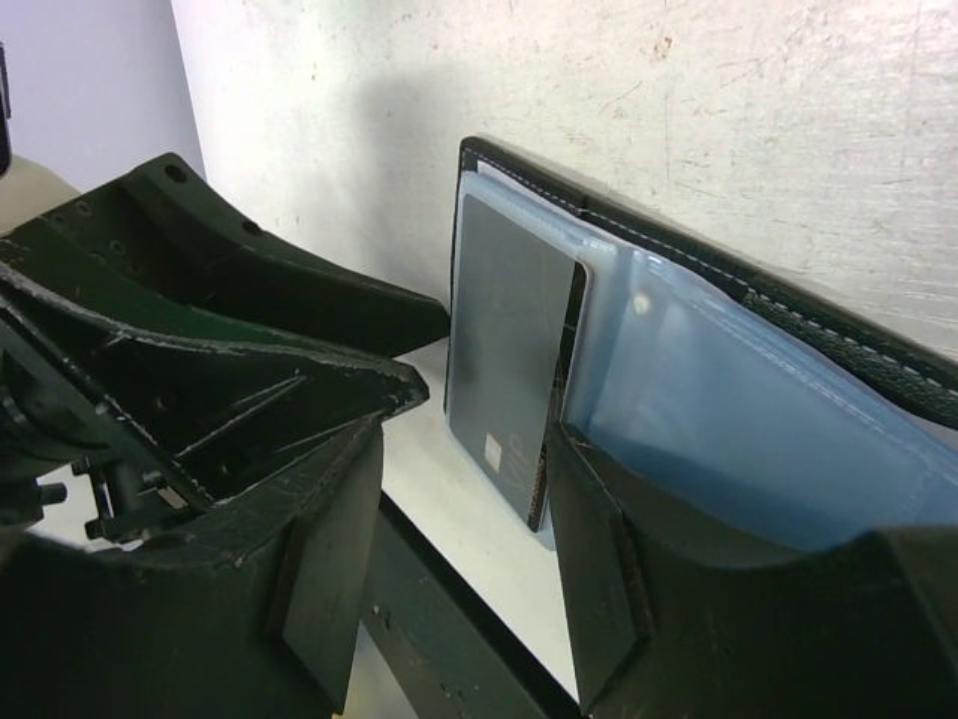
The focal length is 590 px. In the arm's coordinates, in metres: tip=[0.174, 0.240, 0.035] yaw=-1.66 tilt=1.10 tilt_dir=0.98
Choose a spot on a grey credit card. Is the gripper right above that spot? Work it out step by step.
Grey credit card: at (517, 288)
Spot straight below the gripper: (530, 411)
Offset right in the image ≈ -0.008 m
Offset up in the image ≈ 0.032 m
Image right, in the arm's axes = (cos(yaw), sin(yaw)) = (cos(-1.66), sin(-1.66)) = (-0.089, -0.996)
Image up, in the arm's axes = (-sin(yaw), cos(yaw)) = (0.996, -0.089)
Move = offset right × image right + offset up × image up = -0.008 × (-0.089, -0.996) + 0.032 × (0.996, -0.089) = (0.033, 0.005) m
Target = tip + move = (0.174, 0.240) + (0.033, 0.005) = (0.207, 0.245) m
Distance to move = √(0.033² + 0.005²) = 0.033 m
Lined up (within 0.02 m)? 0.033 ≥ 0.02, so no
